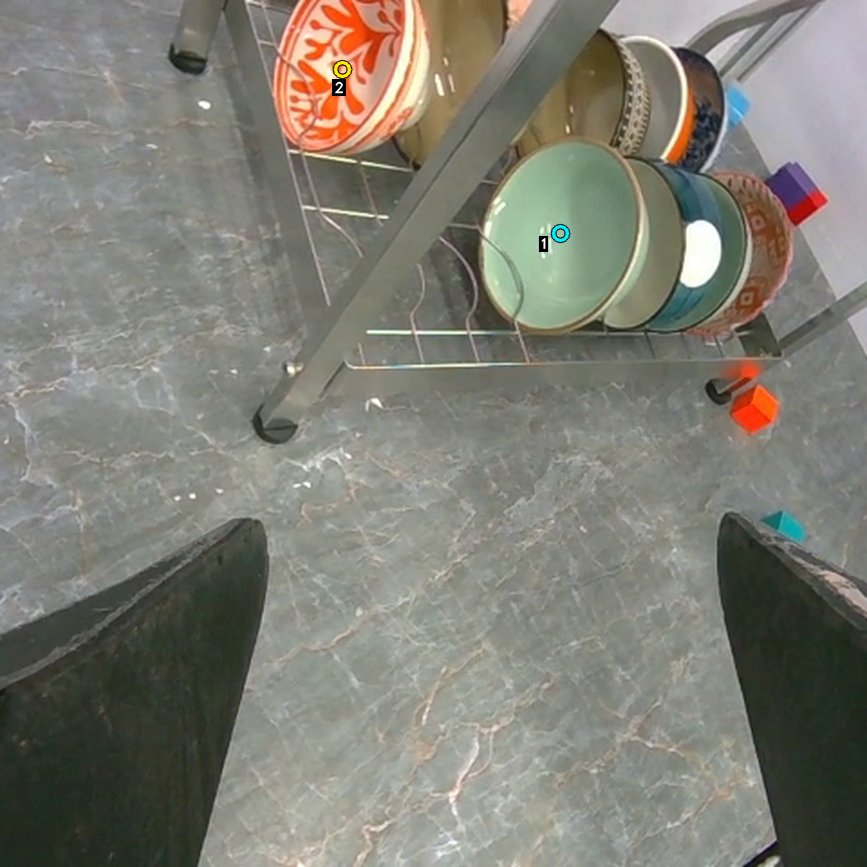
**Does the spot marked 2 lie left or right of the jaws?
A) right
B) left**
B

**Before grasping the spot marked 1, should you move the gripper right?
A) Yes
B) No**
A

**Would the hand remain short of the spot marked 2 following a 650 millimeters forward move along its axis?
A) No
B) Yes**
A

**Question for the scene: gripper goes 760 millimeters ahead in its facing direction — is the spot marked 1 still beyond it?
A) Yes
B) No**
B

